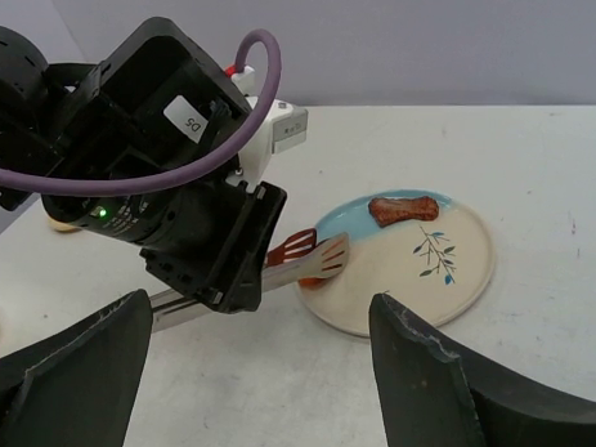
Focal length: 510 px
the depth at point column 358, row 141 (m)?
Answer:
approximately 0.737 m
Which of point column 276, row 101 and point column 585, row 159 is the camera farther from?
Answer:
point column 585, row 159
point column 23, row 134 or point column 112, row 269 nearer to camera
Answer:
point column 23, row 134
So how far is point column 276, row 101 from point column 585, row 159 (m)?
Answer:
approximately 0.407 m
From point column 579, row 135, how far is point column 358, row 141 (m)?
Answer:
approximately 0.278 m
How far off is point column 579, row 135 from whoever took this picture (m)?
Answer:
approximately 0.617 m
